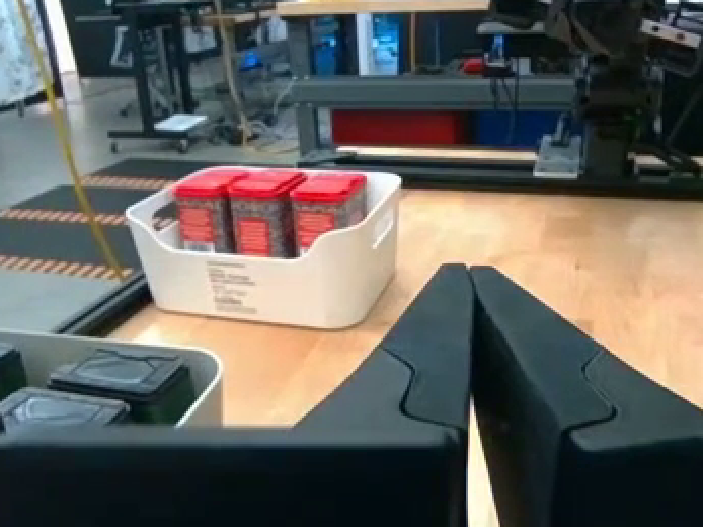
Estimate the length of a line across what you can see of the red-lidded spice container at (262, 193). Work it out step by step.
True size ≈ 4.9 cm
Edge pixels: (233, 213), (292, 213)
Size in the image = 292 - 233 = 59 px
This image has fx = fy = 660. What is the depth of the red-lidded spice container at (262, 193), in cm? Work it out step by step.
Depth = focal length · true size / size in the image = 660 · 4.9 / 59 = 54.8 cm
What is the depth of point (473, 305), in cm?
8.8
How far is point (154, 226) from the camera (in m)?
0.542
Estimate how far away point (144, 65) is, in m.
4.401
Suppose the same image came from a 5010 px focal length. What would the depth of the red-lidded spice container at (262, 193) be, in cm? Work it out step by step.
Depth = focal length · true size / size in the image = 5010 · 4.9 / 59 = 416.1 cm
